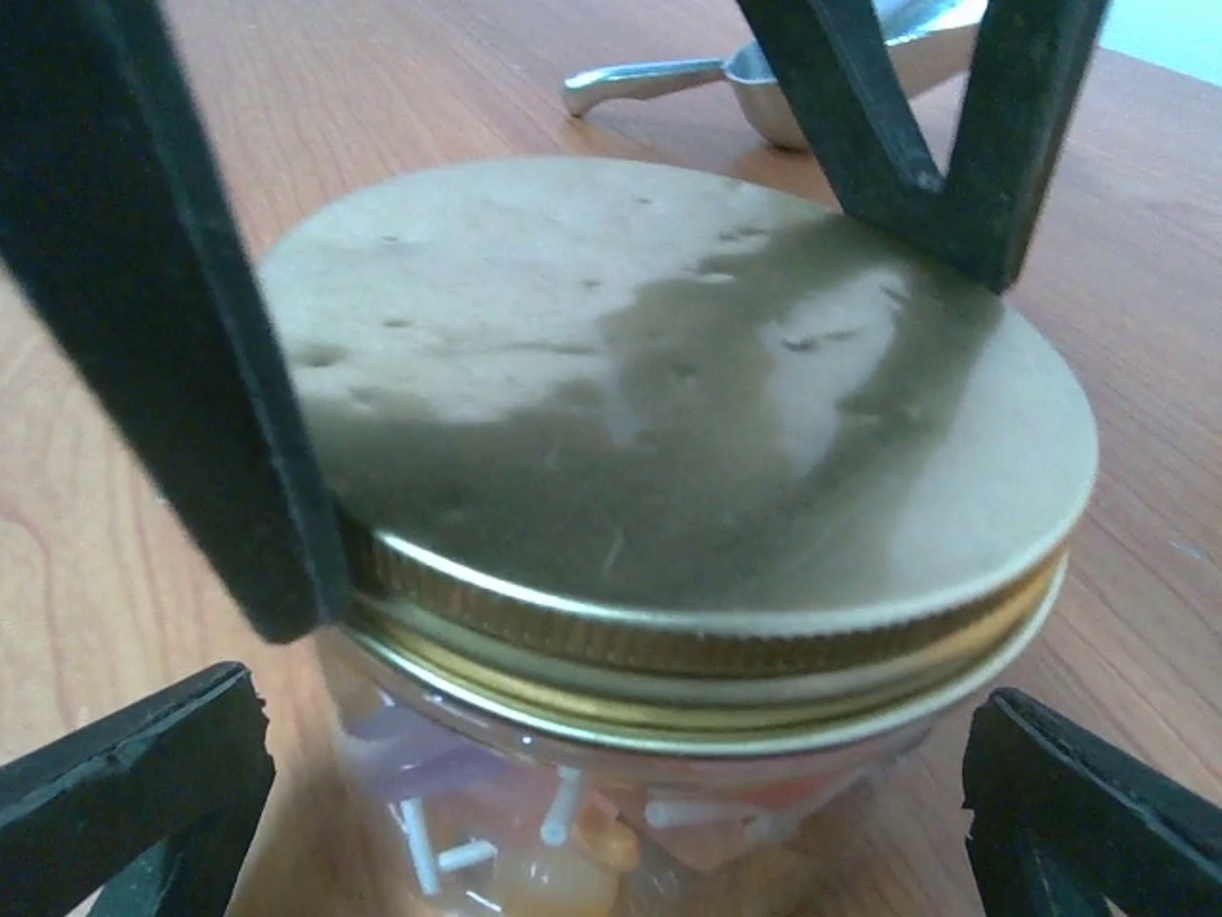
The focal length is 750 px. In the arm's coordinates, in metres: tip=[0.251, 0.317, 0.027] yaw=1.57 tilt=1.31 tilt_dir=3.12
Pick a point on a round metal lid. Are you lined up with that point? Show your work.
Round metal lid: pixel (608, 390)
Spot straight below the gripper: (620, 722)
Offset right in the image ≈ -0.005 m
Offset up in the image ≈ 0.001 m
Image right, in the arm's axes = (cos(yaw), sin(yaw)) = (cos(1.57), sin(1.57)) = (0.001, 1.000)
Image up, in the arm's axes = (-sin(yaw), cos(yaw)) = (-1.000, 0.001)
Move = offset right × image right + offset up × image up = -0.005 × (0.001, 1.000) + 0.001 × (-1.000, 0.001) = (-0.001, -0.005) m
Target = tip + move = (0.251, 0.317) + (-0.001, -0.005) = (0.250, 0.312) m
Distance to move = √((-0.001)² + (-0.005)²) = 0.005 m
Lined up (within 0.02 m)? 0.005 < 0.02, so yes
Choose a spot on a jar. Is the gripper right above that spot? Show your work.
Jar: pixel (711, 486)
Spot straight below the gripper: (620, 722)
Offset right in the image ≈ 0.003 m
Offset up in the image ≈ -0.010 m (measured parallel to the ground, though from here the point appears above the landing spot)
Image right, in the arm's axes = (cos(yaw), sin(yaw)) = (cos(1.57), sin(1.57)) = (0.001, 1.000)
Image up, in the arm's axes = (-sin(yaw), cos(yaw)) = (-1.000, 0.001)
Move = offset right × image right + offset up × image up = 0.003 × (0.001, 1.000) + (-0.010) × (-1.000, 0.001) = (0.010, 0.003) m
Target = tip + move = (0.251, 0.317) + (0.010, 0.003) = (0.261, 0.320) m
Distance to move = √(0.010² + 0.003²) = 0.010 m
Lined up (within 0.02 m)? 0.010 < 0.02, so yes
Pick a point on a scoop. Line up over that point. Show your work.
Scoop: pixel (930, 33)
Spot straight below the gripper: (620, 722)
Offset right in the image ≈ 0.101 m
Offset up in the image ≈ 0.235 m
Image right, in the arm's axes = (cos(yaw), sin(yaw)) = (cos(1.57), sin(1.57)) = (0.001, 1.000)
Image up, in the arm's axes = (-sin(yaw), cos(yaw)) = (-1.000, 0.001)
Move = offset right × image right + offset up × image up = 0.101 × (0.001, 1.000) + 0.235 × (-1.000, 0.001) = (-0.235, 0.101) m
Target = tip + move = (0.251, 0.317) + (-0.235, 0.101) = (0.016, 0.418) m
Distance to move = √((-0.235)² + 0.101²) = 0.256 m
Lined up before the move (within 0.02 m)? 0.256 ≥ 0.02, so no
